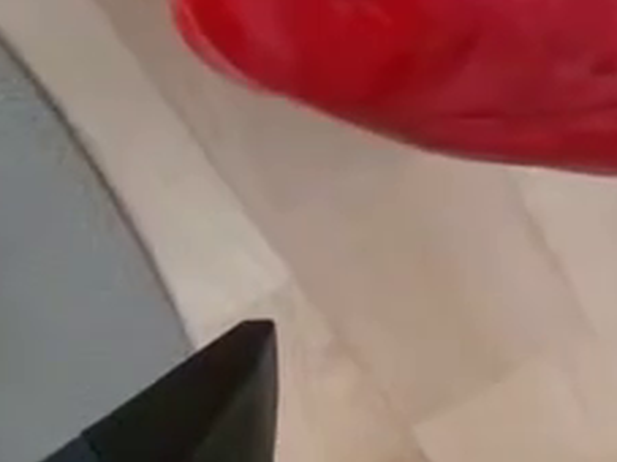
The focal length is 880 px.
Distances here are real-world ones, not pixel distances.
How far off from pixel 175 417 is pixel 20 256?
10.2cm

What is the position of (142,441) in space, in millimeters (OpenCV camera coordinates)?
(-14, 17, 75)

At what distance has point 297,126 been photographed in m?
0.161

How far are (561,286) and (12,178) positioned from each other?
11.0 centimetres

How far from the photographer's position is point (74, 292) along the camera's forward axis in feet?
0.576

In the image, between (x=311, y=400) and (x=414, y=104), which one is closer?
(x=414, y=104)

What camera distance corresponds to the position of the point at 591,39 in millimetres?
84

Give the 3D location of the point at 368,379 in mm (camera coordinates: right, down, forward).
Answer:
(13, 32, 191)

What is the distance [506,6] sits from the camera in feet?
0.269

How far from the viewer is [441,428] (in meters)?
0.199

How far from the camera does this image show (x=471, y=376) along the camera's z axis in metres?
0.192

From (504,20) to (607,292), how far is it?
4.53 inches

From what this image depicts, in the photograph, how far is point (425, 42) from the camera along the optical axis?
84 millimetres

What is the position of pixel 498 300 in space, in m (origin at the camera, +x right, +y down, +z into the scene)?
(0.040, 0.014, 0.183)

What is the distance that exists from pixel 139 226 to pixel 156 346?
1.09 inches

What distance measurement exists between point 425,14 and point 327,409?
0.126 m

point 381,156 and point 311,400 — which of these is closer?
point 381,156

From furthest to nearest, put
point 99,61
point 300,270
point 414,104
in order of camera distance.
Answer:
point 300,270, point 99,61, point 414,104

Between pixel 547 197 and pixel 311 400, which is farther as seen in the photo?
pixel 311 400

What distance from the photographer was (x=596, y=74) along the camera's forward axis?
86 mm

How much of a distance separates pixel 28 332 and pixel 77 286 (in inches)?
0.59

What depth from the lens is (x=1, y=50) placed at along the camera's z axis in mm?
152

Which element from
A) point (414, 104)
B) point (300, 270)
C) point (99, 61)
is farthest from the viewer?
point (300, 270)
